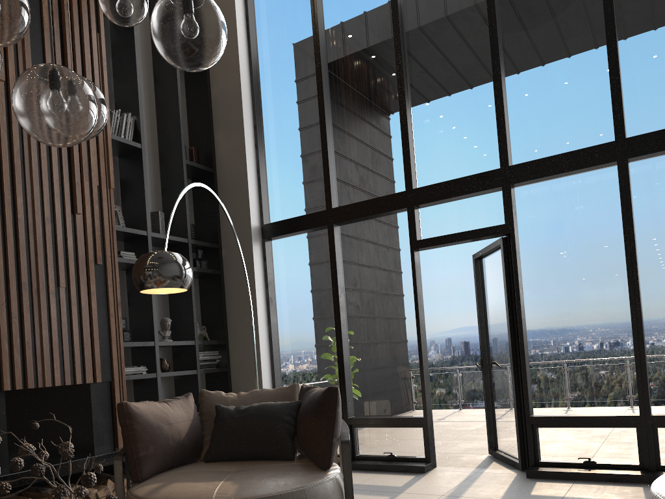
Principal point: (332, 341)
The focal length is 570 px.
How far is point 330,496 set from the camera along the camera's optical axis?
3.26m

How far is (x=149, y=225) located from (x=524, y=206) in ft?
11.0

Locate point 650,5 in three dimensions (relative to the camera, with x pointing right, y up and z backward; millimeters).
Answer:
(2350, 2486, -4201)

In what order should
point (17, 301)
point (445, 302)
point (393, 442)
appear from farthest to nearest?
point (445, 302)
point (393, 442)
point (17, 301)

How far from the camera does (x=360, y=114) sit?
5.49 meters

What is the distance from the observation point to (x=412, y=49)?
520 centimetres

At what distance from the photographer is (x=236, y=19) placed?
5947 millimetres

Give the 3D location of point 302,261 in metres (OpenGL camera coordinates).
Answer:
(-0.31, 0.83, -5.88)

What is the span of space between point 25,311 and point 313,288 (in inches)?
106

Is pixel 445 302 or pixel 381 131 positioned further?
pixel 445 302

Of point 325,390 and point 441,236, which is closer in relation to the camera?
point 325,390

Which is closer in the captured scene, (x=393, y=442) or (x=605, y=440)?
(x=605, y=440)

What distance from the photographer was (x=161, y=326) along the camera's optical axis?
18.1 feet

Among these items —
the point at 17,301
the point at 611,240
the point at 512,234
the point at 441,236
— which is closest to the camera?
the point at 17,301

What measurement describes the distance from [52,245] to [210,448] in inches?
78.2

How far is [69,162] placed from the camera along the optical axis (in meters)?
4.47

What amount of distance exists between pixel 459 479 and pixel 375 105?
3.51m

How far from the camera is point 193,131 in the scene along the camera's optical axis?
6.24 m

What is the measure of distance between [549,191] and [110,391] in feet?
12.9

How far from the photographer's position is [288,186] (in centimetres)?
596

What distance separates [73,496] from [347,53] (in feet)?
15.3

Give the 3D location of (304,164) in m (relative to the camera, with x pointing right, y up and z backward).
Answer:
(-0.29, 1.83, -5.85)

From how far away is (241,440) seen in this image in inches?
150
